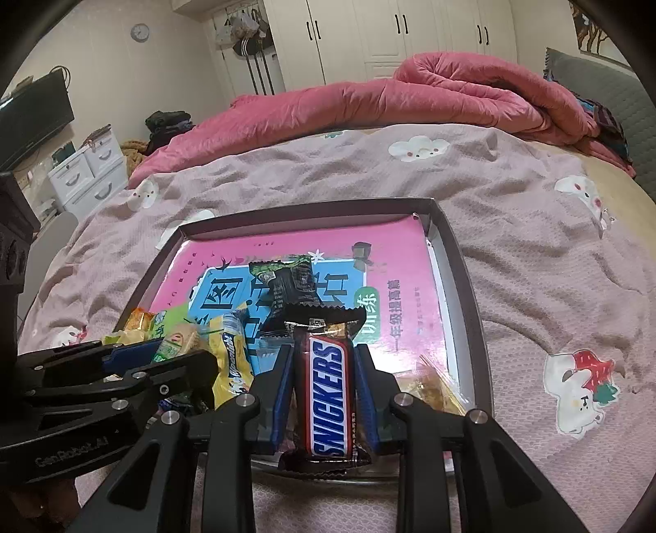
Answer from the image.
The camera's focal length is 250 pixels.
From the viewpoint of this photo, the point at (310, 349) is 111 millimeters away.
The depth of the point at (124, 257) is 306 millimeters.
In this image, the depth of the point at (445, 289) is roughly 178 millimeters.
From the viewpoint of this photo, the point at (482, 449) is 50 millimeters away.
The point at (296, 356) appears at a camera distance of 112 millimeters.
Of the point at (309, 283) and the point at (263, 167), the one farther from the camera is the point at (263, 167).
